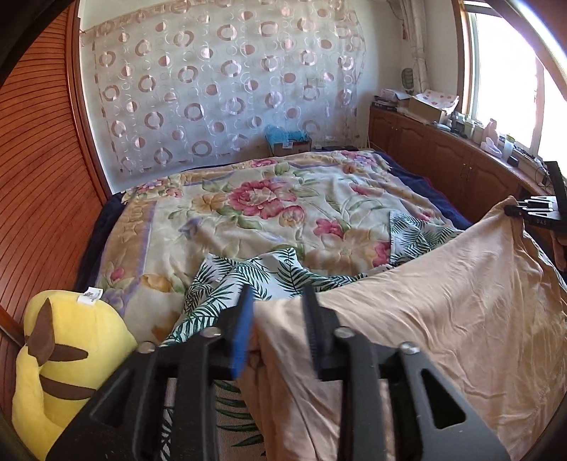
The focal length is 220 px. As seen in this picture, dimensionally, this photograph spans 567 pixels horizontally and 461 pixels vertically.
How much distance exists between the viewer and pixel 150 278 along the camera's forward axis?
0.462 m

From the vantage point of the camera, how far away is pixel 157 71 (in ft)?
3.338

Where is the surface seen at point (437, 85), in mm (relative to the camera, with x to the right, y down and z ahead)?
(1354, -1300, 1139)

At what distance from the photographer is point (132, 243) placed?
0.545 metres

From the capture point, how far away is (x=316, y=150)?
1.576 metres

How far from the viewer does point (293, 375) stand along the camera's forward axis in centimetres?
10.9

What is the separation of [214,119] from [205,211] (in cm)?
104.4

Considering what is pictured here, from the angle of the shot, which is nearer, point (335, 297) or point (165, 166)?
point (335, 297)

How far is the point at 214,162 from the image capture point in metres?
1.600

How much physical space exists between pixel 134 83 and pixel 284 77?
43.60 inches

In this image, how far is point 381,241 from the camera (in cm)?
57.4

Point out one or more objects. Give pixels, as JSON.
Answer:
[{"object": "palm-leaf garment", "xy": [248, 273]}]

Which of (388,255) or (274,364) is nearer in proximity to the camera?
(274,364)

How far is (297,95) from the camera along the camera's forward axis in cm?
143.6

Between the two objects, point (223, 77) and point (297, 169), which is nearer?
point (297, 169)

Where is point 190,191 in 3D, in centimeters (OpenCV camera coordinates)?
(-35.8, -19.3, 83.4)

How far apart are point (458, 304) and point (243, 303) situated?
0.196 m

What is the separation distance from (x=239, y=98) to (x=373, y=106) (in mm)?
1187
